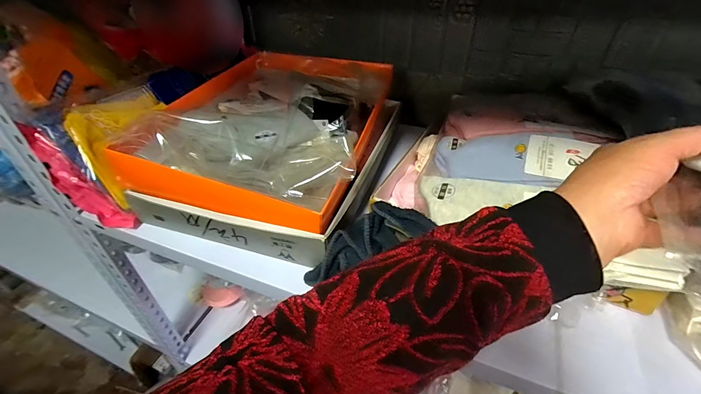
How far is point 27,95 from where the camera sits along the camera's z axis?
0.46 m

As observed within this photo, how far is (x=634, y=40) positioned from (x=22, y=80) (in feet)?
2.80

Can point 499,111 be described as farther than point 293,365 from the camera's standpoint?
Yes

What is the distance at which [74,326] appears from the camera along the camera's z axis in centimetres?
130.0

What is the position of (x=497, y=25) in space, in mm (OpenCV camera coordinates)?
(236, -276, 540)

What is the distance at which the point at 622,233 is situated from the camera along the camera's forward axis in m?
0.21

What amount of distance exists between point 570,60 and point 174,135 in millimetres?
594

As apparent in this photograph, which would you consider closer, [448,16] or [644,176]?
[644,176]

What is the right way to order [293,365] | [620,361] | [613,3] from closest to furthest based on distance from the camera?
[293,365]
[620,361]
[613,3]

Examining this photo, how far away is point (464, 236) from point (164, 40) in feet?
2.12

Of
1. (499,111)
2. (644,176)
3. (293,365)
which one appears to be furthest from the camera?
(499,111)

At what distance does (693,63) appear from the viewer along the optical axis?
0.48 metres

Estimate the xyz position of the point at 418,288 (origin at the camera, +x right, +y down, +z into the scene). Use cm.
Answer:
(4.0, 5.5, 20.3)

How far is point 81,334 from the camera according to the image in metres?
1.27

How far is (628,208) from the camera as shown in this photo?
0.695 feet

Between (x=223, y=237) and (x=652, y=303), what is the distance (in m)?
0.41

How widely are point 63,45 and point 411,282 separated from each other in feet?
1.93

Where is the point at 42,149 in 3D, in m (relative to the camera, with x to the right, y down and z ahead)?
(-0.343, -0.053, 0.359)

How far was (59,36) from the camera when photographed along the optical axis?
439 mm

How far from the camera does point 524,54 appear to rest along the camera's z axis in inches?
21.75

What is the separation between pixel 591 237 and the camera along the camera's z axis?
204 mm

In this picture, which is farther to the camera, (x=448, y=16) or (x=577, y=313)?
(x=448, y=16)

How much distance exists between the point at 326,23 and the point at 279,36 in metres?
0.12
